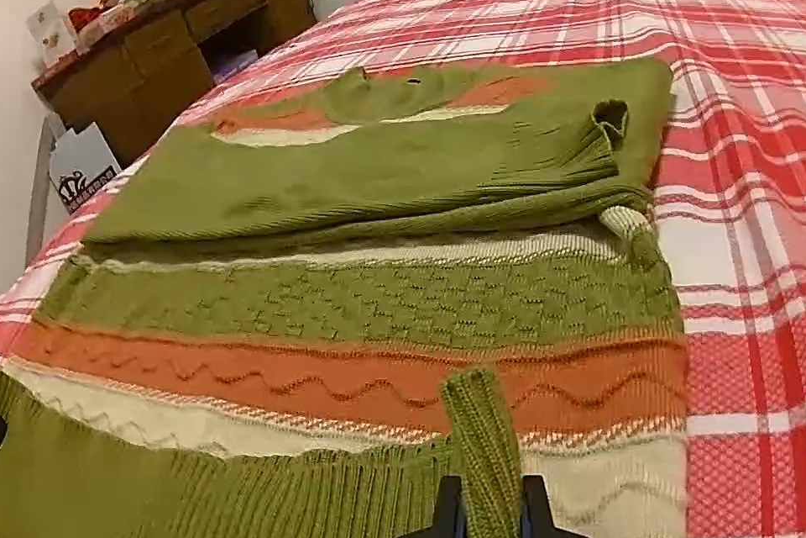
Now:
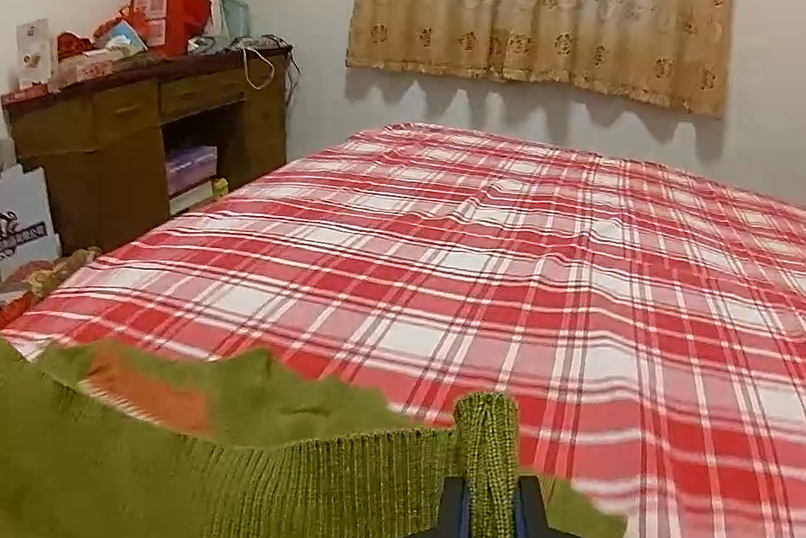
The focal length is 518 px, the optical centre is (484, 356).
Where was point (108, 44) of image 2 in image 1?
[120, 0]
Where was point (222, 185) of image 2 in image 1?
hidden
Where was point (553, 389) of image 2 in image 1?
[601, 44]
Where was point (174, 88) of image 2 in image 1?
[198, 11]
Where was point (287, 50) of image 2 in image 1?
out of view
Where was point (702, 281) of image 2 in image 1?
out of view
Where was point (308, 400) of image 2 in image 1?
[404, 82]
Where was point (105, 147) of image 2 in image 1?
[151, 77]
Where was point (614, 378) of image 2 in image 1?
[649, 30]
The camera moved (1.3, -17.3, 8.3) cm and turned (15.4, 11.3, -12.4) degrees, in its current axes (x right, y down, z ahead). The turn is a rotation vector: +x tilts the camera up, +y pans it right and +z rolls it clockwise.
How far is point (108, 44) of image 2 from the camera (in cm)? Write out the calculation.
Match in image 1: (120, 0)
Lens distortion: too large to triangulate
Depth ≈ 119.9 cm
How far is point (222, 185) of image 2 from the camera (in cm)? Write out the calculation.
Match in image 1: hidden, so can't triangulate
Depth ≈ 188.4 cm
